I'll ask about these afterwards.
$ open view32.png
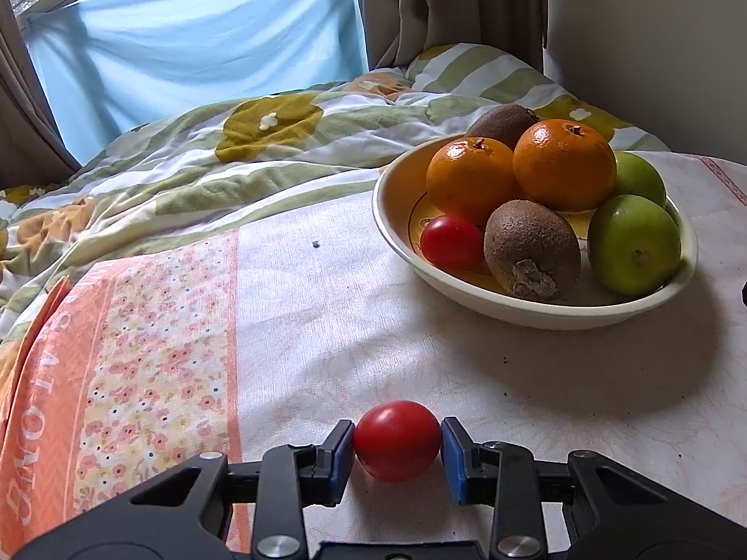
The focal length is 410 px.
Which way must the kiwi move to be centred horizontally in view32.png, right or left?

left

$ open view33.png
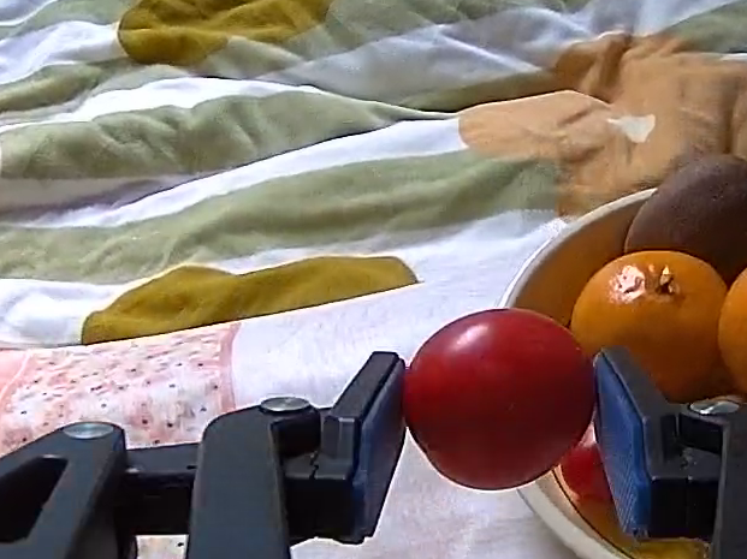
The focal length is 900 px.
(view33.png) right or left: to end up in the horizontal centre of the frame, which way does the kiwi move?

left

